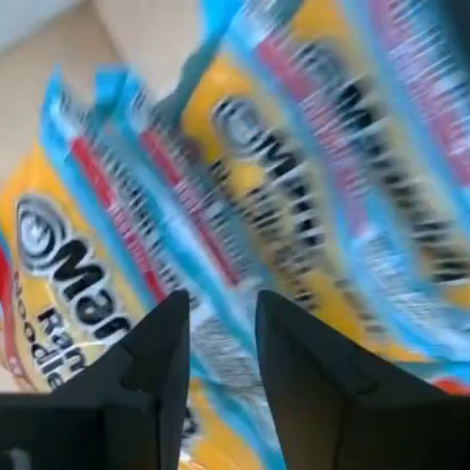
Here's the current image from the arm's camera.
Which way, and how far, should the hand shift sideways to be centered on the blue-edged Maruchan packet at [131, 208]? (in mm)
Looks like 25 millimetres to the left.

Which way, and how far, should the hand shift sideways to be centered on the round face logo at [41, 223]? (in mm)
Looks like 50 millimetres to the left.

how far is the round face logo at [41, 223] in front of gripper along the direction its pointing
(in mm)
Approximately 15 millimetres.

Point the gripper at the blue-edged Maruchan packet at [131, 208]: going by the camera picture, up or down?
Shift up, then it points at the blue-edged Maruchan packet at [131, 208].

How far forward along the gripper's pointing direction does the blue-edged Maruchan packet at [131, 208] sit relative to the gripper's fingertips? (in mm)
17 millimetres more.

